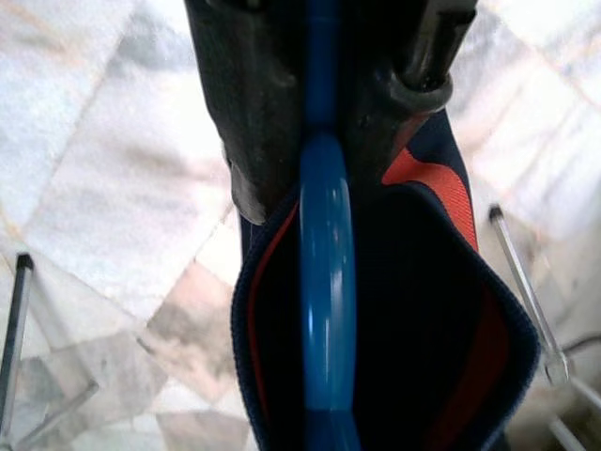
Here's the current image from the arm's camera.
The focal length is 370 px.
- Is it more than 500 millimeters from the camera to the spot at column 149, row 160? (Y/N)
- Y
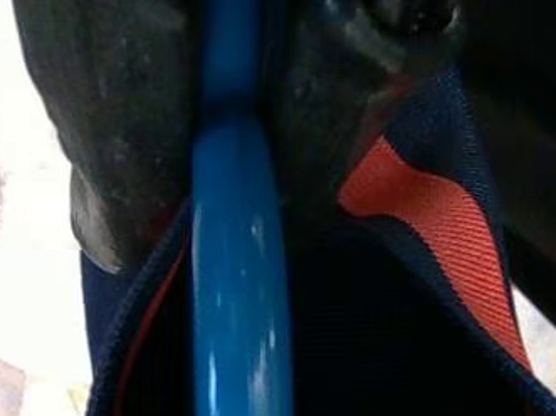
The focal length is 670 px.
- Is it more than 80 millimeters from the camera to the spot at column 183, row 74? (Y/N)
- N
